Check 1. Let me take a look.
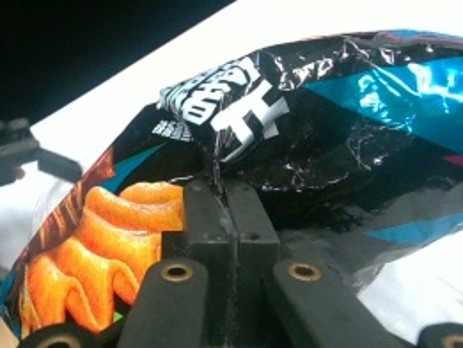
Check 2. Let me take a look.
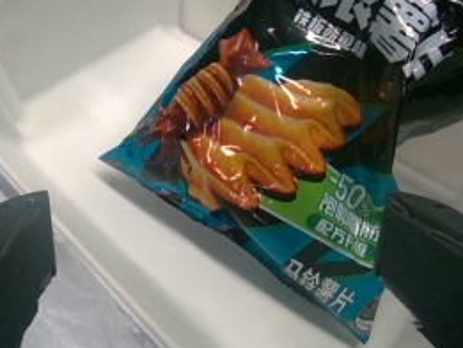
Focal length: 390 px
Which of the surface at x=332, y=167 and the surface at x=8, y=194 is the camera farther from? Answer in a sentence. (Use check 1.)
Of the surface at x=332, y=167 and the surface at x=8, y=194, the camera is farther from the surface at x=8, y=194.
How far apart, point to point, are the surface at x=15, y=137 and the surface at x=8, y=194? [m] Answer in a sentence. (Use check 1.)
A straight line from the surface at x=15, y=137 to the surface at x=8, y=194 would be 0.153 m long.
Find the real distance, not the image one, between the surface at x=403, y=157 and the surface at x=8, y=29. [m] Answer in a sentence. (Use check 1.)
The actual distance between the surface at x=403, y=157 and the surface at x=8, y=29 is close to 1.173 m.
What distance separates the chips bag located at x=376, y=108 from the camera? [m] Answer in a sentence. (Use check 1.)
The camera is separated from the chips bag located at x=376, y=108 by 0.100 m.
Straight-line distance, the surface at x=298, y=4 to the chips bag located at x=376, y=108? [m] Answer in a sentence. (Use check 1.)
The distance of the surface at x=298, y=4 from the chips bag located at x=376, y=108 is about 0.515 m.
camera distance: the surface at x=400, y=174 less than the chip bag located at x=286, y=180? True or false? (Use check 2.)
False.
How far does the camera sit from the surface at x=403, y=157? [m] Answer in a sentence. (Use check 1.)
The estimated depth of the surface at x=403, y=157 from the camera is 0.101 m.
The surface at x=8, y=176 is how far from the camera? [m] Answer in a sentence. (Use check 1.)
From where the picture was taken, the surface at x=8, y=176 is about 0.295 m away.
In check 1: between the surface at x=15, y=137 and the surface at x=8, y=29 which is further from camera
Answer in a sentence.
Between the surface at x=15, y=137 and the surface at x=8, y=29, the more distant from the lens is the surface at x=8, y=29.
